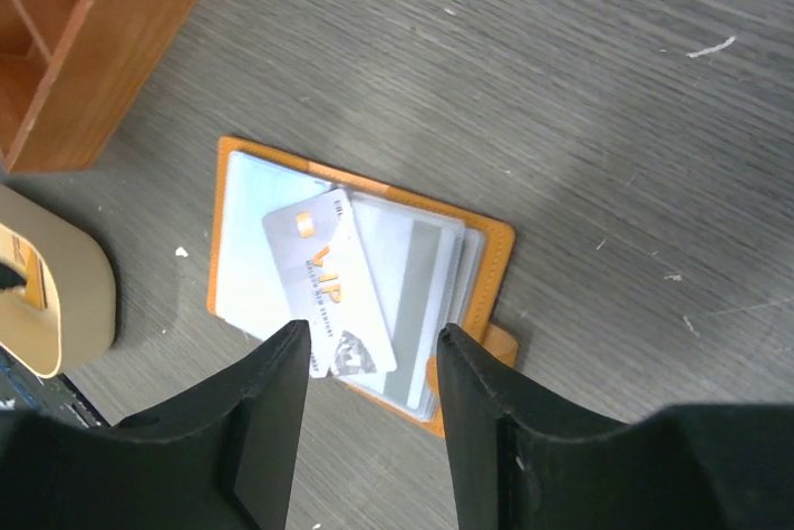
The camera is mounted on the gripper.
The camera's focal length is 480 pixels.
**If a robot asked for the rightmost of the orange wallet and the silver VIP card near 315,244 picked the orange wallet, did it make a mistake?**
no

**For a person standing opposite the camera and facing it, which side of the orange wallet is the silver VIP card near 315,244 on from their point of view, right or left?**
right

